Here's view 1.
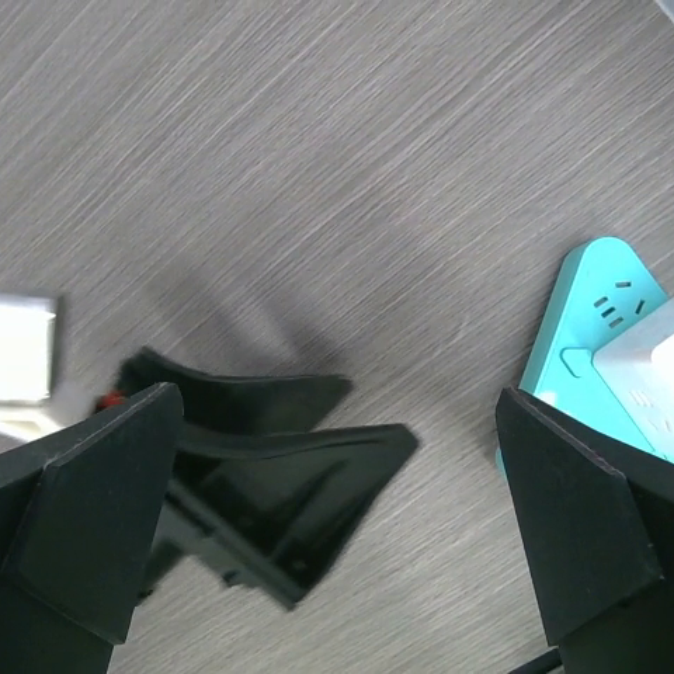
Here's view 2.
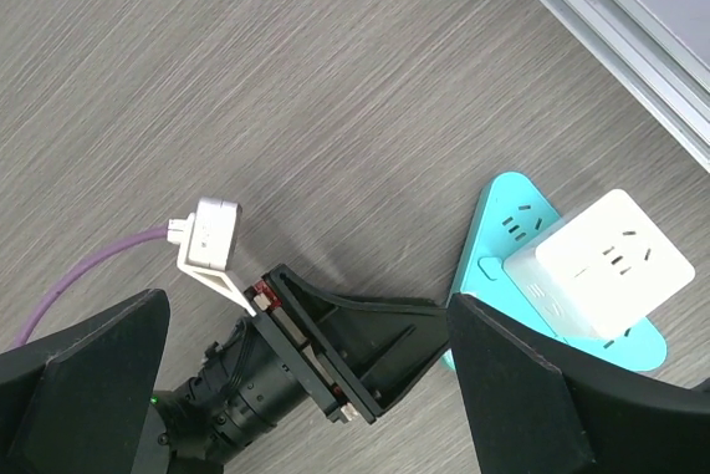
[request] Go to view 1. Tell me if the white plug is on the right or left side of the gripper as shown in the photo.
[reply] left
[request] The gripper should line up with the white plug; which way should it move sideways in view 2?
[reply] right
